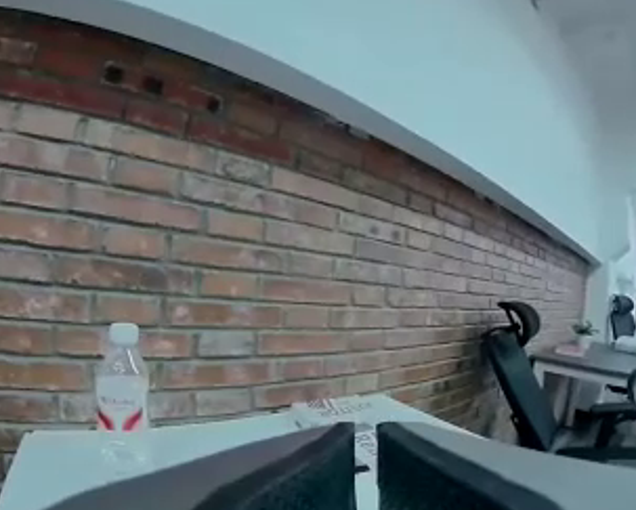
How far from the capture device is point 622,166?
2.059m

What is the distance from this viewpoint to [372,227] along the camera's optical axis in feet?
2.697

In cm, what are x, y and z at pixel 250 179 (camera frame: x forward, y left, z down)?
(64.8, 13.9, -15.6)

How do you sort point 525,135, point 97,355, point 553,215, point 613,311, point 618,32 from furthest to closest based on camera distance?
point 613,311
point 618,32
point 553,215
point 525,135
point 97,355

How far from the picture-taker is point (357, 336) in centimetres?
78.9

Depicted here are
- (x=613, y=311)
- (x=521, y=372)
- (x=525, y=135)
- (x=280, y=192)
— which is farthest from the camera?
(x=613, y=311)

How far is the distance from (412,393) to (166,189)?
86.4 centimetres

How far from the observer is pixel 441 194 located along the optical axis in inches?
39.01

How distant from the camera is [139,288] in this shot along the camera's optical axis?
0.532 metres

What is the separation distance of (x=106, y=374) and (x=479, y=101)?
115.7 centimetres

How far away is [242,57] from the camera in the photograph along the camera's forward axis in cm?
52.4

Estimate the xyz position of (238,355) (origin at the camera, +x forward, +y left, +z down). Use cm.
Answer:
(62.4, 16.5, 20.3)

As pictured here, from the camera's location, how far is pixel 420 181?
93.4cm

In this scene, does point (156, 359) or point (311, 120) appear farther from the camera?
point (311, 120)

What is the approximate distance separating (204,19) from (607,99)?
3568mm

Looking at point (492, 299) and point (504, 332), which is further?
point (492, 299)

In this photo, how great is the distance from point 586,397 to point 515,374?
233.1 cm

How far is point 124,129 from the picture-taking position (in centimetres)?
51.8

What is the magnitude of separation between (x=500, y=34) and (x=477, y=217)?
0.796 metres

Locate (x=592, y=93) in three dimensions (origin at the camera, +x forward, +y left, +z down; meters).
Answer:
(2.150, -2.504, -1.575)

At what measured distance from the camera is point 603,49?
1722mm

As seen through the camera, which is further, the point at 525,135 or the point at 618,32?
the point at 618,32

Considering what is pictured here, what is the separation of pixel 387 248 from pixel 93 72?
76.8cm
